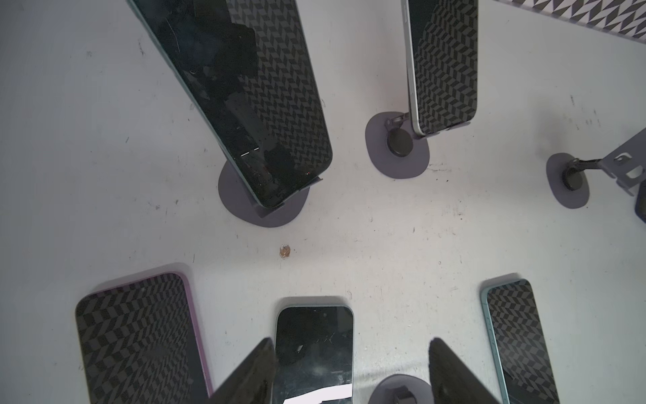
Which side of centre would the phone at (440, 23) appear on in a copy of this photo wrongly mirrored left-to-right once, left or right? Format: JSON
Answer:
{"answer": "left"}
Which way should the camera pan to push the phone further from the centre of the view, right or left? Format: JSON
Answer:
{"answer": "left"}
